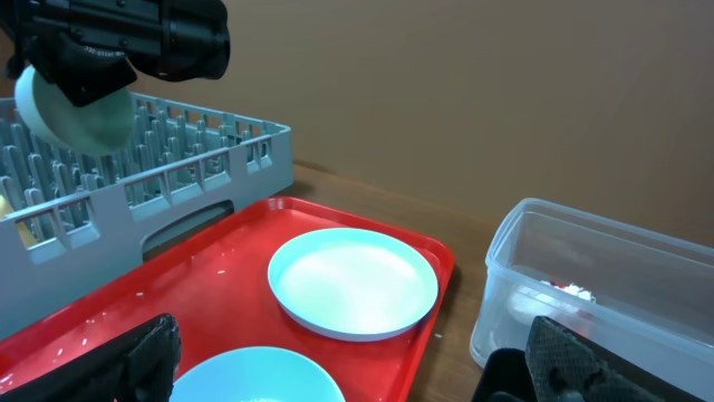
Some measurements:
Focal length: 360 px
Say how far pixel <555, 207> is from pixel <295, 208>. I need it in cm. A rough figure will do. 35
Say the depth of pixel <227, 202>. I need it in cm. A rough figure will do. 52
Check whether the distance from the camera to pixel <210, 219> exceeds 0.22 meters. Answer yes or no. yes
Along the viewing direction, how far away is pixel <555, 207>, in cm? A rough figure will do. 40
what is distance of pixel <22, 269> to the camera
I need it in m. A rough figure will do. 0.30
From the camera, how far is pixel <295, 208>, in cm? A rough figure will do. 56
